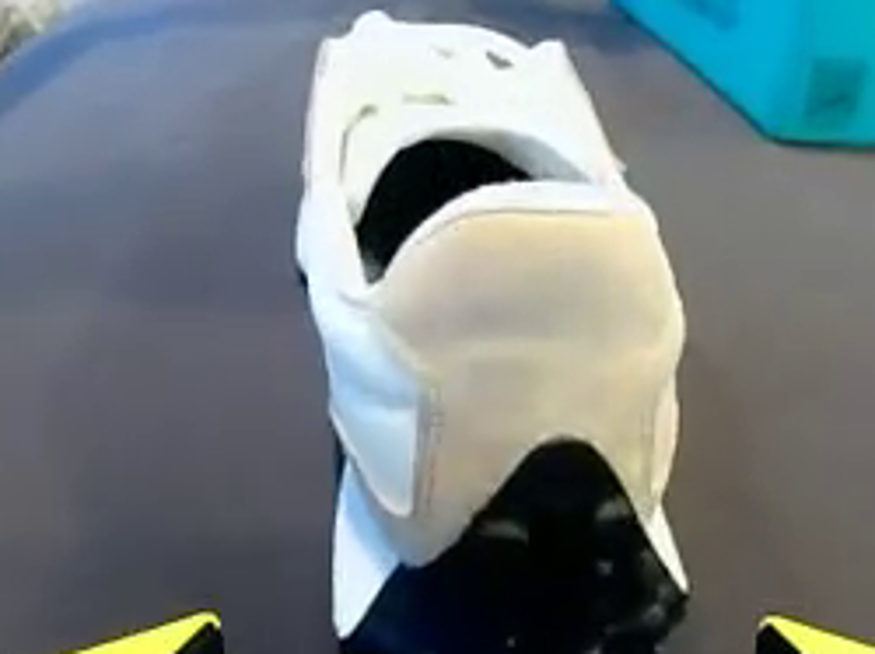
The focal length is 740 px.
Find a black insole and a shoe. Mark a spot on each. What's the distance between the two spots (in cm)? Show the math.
Black insole: pixel (418, 169), depth ≈ 18.5 cm
Shoe: pixel (481, 253), depth ≈ 11.9 cm
Gap in the image plane ≈ 3.7 cm
Depth gap = 18.5 − 11.9 = 6.6 cm
Total distance = √(gap in the image plane² + depth gap²) = √(3.7² + 6.6²) = 7.6 cm
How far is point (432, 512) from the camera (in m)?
0.138
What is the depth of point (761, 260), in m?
0.327
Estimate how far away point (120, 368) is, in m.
0.258
